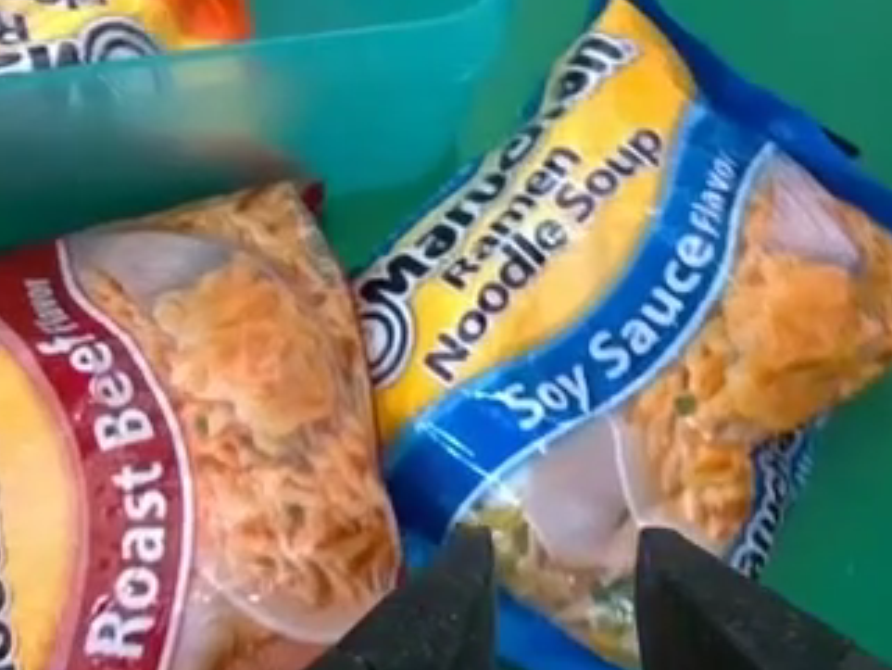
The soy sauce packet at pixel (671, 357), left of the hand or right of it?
Right
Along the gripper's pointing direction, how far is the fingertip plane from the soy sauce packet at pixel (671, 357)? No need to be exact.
0.08m
